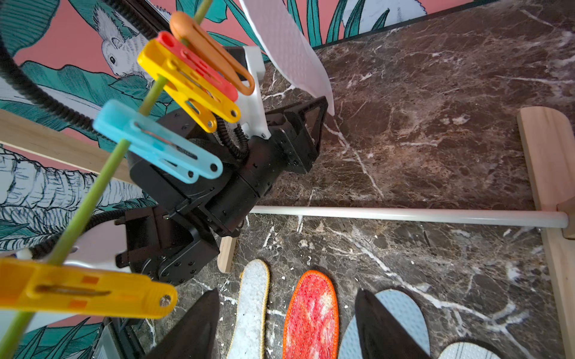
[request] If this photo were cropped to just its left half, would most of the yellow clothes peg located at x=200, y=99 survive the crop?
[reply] Yes.
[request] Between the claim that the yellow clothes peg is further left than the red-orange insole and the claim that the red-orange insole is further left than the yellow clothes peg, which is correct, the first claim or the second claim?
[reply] The first claim.
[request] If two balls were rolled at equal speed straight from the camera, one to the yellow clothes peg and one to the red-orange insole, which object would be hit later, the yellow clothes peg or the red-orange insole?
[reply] The red-orange insole.
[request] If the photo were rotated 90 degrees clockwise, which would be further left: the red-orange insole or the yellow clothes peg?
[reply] The red-orange insole.
